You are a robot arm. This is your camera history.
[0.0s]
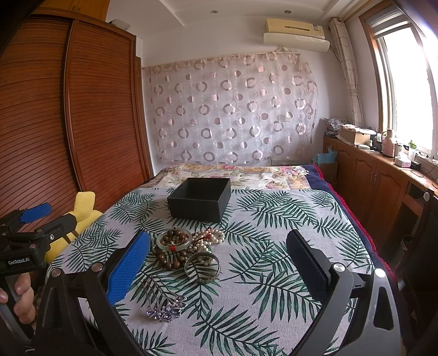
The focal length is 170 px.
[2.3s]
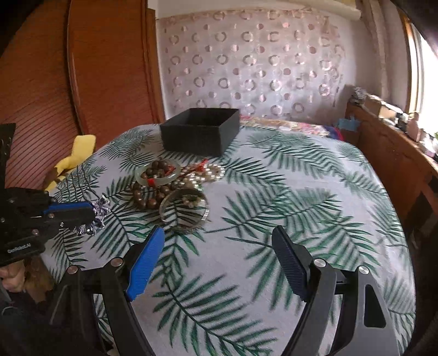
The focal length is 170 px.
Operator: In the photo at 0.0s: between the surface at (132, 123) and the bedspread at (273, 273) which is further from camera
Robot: My answer is the surface at (132, 123).
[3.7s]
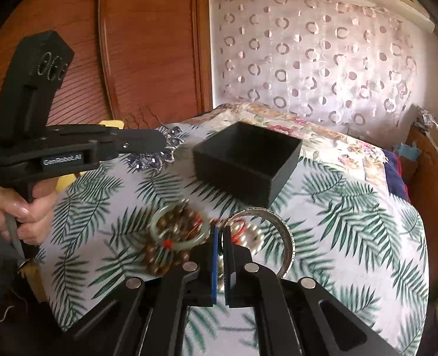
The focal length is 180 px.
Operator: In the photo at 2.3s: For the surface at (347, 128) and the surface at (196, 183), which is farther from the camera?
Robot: the surface at (347, 128)
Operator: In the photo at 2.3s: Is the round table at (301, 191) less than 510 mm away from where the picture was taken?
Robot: Yes
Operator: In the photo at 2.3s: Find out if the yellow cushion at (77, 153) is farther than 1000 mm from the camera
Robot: No
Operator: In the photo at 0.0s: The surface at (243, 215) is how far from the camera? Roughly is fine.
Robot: Its depth is about 392 mm.
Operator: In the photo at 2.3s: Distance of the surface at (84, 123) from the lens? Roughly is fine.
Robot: Its depth is about 688 mm.
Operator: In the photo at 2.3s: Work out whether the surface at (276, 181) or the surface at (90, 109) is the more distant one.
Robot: The surface at (90, 109) is more distant.
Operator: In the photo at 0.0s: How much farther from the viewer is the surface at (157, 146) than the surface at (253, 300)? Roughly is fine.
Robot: It's 2153 mm farther away.
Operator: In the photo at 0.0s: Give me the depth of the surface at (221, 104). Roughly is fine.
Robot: 1993 mm, roughly.
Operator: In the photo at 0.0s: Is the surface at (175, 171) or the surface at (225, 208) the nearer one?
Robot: The surface at (225, 208) is the nearer one.
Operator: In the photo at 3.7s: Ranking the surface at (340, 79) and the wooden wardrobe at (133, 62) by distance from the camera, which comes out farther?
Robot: The more distant is the surface at (340, 79).
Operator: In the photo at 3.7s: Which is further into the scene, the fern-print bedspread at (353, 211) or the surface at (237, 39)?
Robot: The surface at (237, 39) sits farther back.
